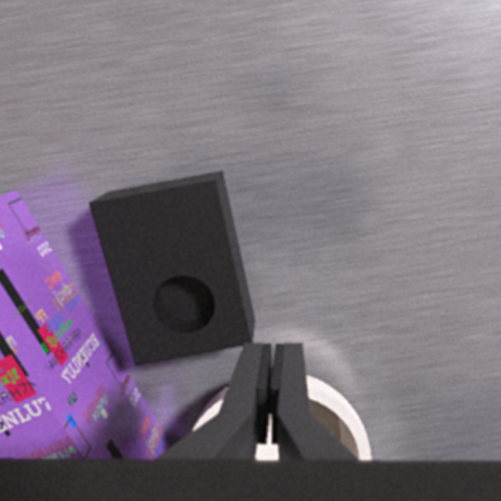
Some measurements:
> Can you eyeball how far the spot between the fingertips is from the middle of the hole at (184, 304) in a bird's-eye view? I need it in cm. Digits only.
3.4
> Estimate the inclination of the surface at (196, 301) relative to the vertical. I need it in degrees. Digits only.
90
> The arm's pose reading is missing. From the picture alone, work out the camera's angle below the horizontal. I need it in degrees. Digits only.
75
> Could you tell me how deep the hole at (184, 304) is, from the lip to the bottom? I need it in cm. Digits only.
1.2
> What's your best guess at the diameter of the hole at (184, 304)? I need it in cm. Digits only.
2.2
